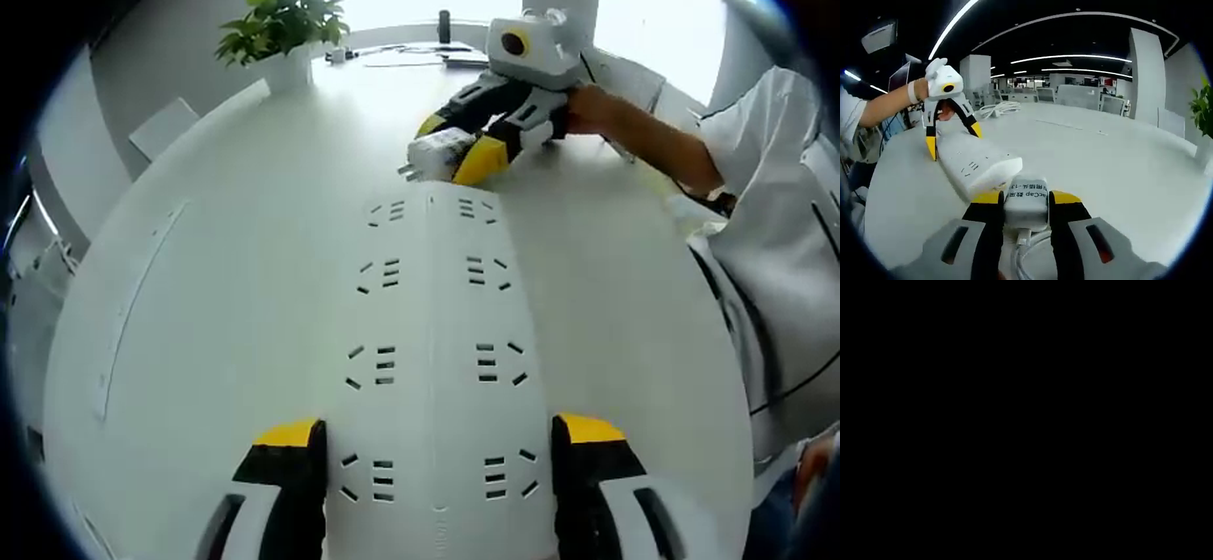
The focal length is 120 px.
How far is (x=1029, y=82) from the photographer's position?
5.156 m

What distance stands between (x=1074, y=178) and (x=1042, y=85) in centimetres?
549.8

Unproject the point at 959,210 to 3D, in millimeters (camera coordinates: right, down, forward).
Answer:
(-77, 81, 108)

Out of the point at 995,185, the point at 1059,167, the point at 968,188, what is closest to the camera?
the point at 968,188

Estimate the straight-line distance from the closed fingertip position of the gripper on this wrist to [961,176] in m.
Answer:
0.091

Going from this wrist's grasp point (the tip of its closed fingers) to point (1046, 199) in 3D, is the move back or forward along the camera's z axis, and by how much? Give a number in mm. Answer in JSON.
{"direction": "back", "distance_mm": 34}

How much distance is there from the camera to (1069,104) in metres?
1.187

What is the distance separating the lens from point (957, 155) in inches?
6.53

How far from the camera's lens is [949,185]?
0.144 metres

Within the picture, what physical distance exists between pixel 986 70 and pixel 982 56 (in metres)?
0.679

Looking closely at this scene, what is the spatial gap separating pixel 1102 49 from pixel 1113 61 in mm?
1241

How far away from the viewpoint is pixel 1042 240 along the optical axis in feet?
0.272

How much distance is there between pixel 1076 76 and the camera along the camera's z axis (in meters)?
4.490

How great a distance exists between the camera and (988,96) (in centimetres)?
369.9

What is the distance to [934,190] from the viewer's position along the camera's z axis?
0.128m

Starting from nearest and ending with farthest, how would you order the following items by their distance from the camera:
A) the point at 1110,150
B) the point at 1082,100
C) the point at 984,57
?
1. the point at 1110,150
2. the point at 1082,100
3. the point at 984,57

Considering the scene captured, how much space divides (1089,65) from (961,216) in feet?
18.913

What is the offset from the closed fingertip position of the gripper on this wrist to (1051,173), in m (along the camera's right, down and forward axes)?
(0.026, -0.005, 0.052)

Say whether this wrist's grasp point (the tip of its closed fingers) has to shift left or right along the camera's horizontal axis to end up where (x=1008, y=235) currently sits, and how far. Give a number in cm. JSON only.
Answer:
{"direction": "left", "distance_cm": 2.9}

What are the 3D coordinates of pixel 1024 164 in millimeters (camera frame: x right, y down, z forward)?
(-4, 41, 203)

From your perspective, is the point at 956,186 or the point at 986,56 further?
the point at 986,56

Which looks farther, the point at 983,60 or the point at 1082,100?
the point at 983,60

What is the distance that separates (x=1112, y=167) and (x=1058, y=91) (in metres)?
1.210

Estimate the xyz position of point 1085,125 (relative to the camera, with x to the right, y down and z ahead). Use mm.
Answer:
(215, -51, 414)

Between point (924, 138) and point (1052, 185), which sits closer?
point (1052, 185)

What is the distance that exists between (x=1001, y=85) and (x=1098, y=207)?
5.909 m

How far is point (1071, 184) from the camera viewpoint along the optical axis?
154 mm
